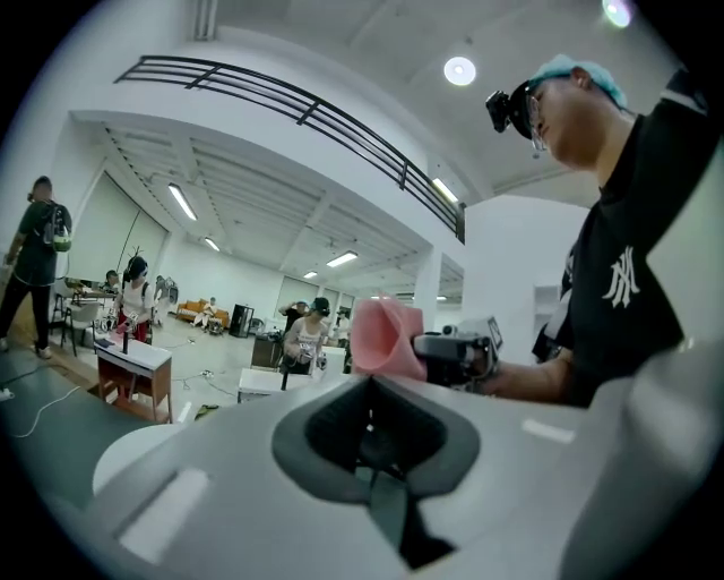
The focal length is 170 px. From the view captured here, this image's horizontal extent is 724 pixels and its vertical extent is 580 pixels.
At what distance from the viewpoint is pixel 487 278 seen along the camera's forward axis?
2412 mm

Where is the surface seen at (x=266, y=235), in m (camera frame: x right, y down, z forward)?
(-2.378, -1.253, 3.545)

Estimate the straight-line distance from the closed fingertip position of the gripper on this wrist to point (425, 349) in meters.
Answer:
0.098

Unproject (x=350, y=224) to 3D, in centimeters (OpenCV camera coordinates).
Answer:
(-29.6, -105.8, 271.5)

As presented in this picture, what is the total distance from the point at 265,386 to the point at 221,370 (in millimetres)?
2239

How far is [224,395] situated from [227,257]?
474.2 cm

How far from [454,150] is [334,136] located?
3229 millimetres

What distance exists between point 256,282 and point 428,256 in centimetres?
542.2

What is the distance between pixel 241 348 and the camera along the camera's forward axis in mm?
3755

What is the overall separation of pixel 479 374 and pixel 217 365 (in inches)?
157.28

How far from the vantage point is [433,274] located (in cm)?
232.2

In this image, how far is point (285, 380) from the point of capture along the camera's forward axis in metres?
1.242

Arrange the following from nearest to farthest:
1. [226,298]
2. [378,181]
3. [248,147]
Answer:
[248,147], [378,181], [226,298]

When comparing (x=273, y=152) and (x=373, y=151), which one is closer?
(x=273, y=152)

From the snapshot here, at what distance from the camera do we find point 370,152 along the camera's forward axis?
1990 millimetres

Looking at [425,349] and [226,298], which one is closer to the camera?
[425,349]

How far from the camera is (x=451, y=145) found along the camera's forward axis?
3100mm

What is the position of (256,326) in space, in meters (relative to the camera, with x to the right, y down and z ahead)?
(-3.757, 1.292, 5.054)

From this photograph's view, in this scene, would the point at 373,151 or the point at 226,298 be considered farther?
the point at 226,298

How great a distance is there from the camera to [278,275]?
18.224 ft

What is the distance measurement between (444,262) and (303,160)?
2537mm

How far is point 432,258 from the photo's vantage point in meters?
2.360

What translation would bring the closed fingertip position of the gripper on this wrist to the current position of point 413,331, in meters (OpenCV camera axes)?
(0.046, -0.002, 0.085)

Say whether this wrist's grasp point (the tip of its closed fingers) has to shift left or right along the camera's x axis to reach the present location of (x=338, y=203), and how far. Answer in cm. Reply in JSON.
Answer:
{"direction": "left", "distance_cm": 41.3}

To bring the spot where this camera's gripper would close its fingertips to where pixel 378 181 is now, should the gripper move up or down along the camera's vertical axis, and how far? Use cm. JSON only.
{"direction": "up", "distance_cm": 130.1}

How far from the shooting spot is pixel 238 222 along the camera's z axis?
3099 mm

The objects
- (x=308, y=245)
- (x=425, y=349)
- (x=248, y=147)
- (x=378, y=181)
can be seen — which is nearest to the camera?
(x=425, y=349)
